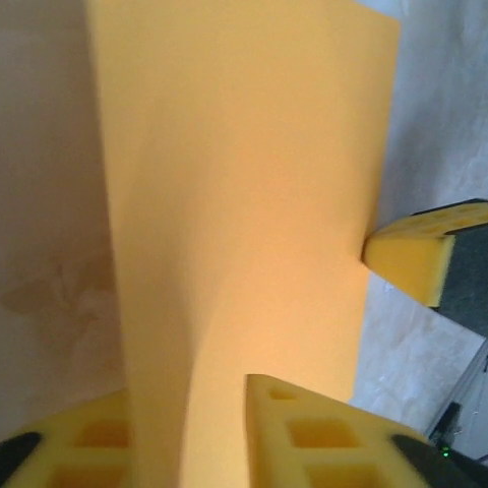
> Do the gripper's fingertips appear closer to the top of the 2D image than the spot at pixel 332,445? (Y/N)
Y
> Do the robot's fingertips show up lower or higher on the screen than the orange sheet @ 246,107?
lower
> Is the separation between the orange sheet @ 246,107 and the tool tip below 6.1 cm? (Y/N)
N
